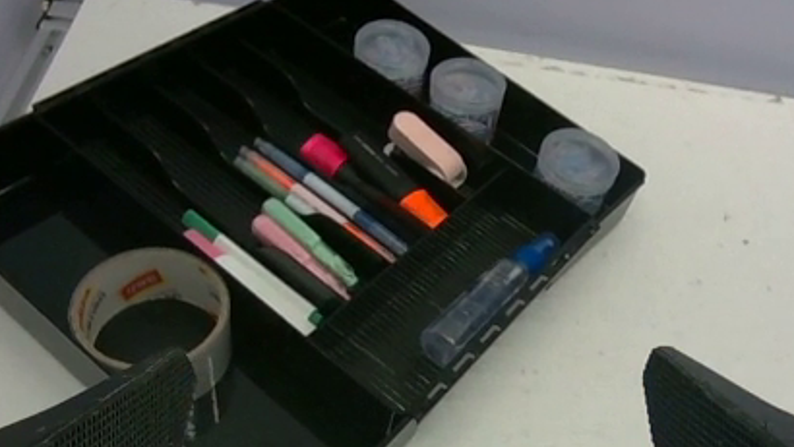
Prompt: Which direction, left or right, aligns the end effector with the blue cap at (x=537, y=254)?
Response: right

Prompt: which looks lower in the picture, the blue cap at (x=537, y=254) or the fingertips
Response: the fingertips

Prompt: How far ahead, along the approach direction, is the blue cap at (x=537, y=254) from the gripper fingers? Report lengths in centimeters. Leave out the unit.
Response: 27.5

